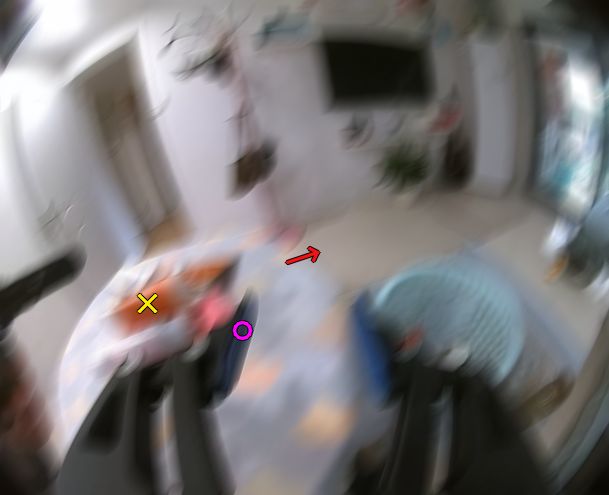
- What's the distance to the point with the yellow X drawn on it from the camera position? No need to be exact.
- 24 centimetres.
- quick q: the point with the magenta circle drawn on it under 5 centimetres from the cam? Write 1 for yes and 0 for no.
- 0
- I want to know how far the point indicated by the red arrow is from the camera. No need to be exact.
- 162 centimetres.
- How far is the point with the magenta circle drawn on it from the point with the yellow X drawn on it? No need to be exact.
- 23 centimetres.
